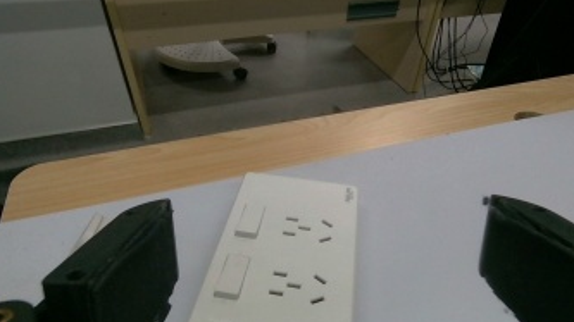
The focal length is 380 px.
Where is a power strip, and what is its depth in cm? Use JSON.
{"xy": [273, 298], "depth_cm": 20.6}
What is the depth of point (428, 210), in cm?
29.5
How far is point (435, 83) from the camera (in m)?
1.765
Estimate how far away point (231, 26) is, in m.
1.300
